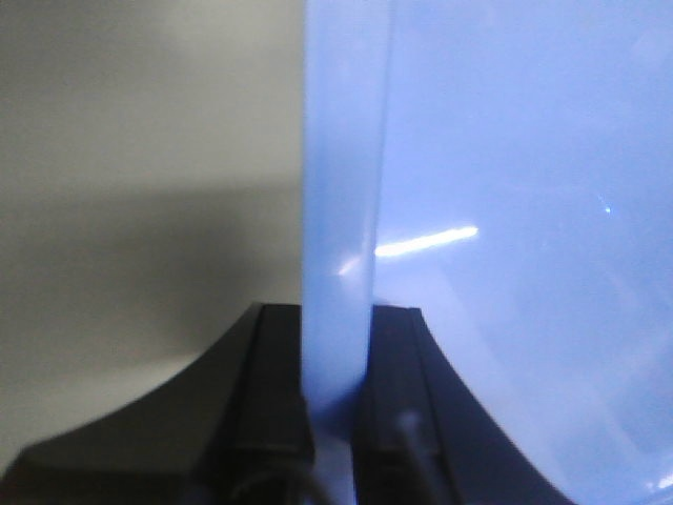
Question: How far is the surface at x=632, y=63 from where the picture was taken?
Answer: Estimated at 18.4 centimetres.

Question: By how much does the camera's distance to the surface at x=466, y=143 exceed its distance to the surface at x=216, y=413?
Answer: by 12.8 centimetres

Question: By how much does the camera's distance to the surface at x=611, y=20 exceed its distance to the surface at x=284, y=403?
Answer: About 9.4 centimetres further away.

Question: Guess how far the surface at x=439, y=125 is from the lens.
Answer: Somewhere near 21.0 centimetres.

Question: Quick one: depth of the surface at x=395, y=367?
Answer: It's about 8.8 centimetres away.

